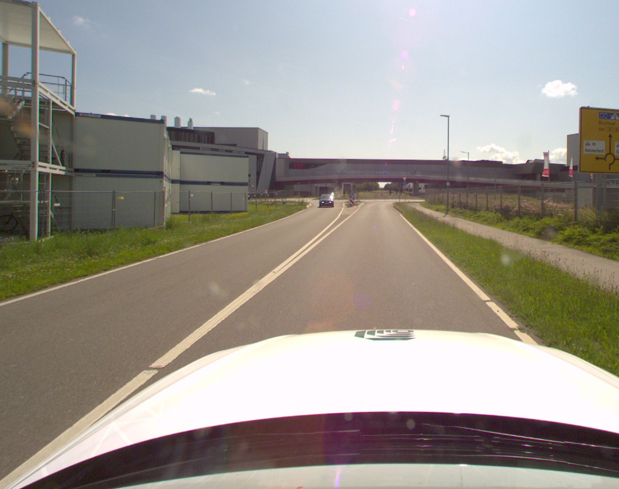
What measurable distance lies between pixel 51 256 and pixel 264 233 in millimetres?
6443

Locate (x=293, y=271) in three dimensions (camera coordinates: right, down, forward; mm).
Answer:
(-228, 499, 7453)

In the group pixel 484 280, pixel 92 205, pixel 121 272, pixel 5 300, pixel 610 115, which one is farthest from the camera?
pixel 92 205

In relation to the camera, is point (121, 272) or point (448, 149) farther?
point (448, 149)

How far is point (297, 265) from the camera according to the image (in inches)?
314

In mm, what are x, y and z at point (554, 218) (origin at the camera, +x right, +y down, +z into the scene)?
(8733, -805, 11462)

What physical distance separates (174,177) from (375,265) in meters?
28.9

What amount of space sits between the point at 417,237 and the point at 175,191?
85.5 ft

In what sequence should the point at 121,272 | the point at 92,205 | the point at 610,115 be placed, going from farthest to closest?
the point at 92,205
the point at 610,115
the point at 121,272

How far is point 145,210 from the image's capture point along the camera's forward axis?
20257 millimetres

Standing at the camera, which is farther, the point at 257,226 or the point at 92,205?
the point at 92,205

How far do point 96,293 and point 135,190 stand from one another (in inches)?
582

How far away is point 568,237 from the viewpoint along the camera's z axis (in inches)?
395

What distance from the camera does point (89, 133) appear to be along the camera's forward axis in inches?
751

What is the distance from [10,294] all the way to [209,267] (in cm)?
293

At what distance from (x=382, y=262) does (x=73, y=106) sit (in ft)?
58.6

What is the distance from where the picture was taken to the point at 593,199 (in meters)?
9.83

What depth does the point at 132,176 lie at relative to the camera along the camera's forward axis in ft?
65.0

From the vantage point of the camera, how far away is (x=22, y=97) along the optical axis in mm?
15246

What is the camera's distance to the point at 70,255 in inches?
365

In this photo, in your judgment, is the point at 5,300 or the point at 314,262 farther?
the point at 314,262

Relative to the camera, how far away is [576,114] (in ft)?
34.5

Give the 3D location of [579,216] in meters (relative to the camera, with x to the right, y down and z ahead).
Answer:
(9.23, -0.84, 10.83)
